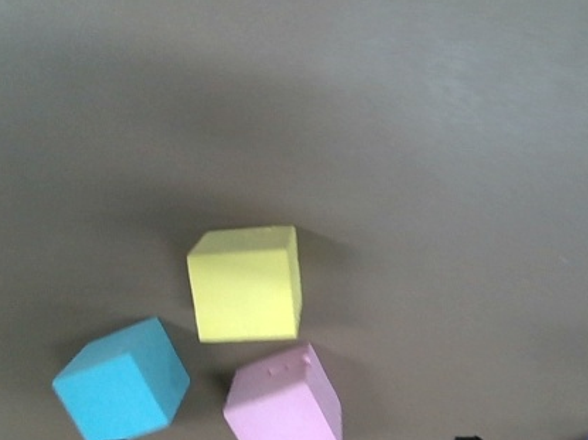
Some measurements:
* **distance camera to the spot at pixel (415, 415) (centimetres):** 41.3
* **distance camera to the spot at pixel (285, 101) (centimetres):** 36.7
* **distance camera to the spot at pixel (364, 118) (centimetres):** 36.4
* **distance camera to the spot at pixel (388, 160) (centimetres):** 36.9
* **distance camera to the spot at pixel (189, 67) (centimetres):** 36.8
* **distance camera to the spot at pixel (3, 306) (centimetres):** 42.2
